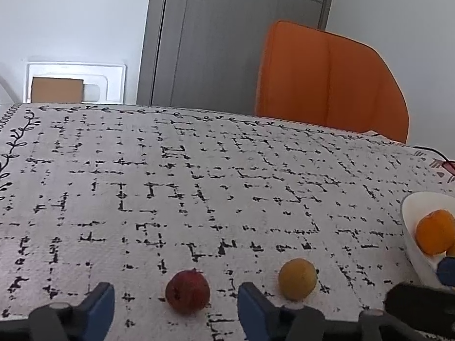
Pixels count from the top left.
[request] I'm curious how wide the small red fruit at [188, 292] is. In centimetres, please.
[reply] 2.5 cm
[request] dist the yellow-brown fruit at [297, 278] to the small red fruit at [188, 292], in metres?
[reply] 0.070 m
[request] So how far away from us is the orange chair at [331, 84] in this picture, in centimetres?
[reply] 79.6 cm
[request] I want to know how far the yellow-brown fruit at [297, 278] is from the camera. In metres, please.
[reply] 0.209 m
